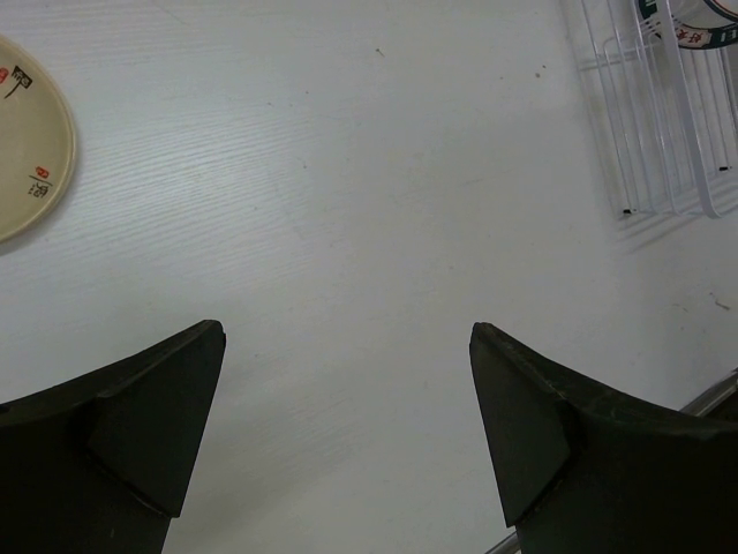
How far ahead of the fingertips is the tan plate @ (37, 127), measured along the gripper's pointing direction (cm)?
~19.9 centimeters
Which direction, left or right, aligns the end effector with the tan plate @ (37, 127)?
left
